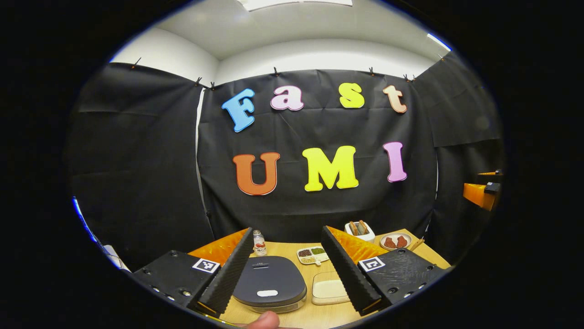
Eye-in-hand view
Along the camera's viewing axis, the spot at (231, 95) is 93.5cm out.
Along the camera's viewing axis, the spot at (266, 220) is 84.4cm out.
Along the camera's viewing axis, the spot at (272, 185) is 89.6cm out.
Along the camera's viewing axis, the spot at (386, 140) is 80.6cm out.
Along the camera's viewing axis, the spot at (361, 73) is 86.5cm out.
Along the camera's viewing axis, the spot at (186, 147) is 80.2cm out.
